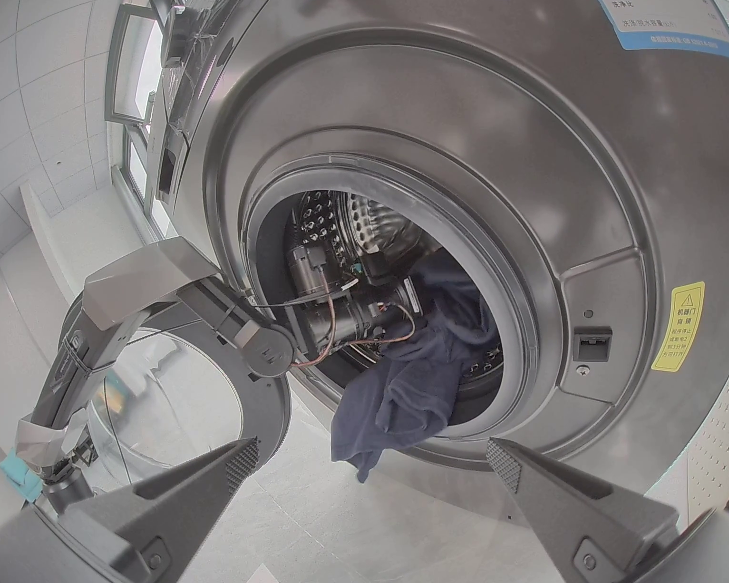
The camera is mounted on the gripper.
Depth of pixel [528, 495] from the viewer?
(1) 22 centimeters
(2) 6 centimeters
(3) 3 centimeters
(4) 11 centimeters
(2) 6 centimeters
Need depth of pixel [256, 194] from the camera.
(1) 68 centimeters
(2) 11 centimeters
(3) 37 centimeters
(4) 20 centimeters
(4) 20 centimeters
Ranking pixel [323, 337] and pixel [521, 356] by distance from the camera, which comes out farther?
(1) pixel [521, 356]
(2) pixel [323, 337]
(2) pixel [323, 337]
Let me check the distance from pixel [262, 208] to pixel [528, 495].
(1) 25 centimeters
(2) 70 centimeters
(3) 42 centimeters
(1) 25 centimeters
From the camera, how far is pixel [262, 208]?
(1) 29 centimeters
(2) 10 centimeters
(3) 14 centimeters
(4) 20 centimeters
(4) 20 centimeters
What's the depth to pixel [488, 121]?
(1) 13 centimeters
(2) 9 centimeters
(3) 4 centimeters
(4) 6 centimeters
(2) 9 centimeters
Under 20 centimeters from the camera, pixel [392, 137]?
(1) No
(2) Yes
(2) Yes
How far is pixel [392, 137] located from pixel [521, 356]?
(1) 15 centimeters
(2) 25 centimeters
(1) 15 centimeters
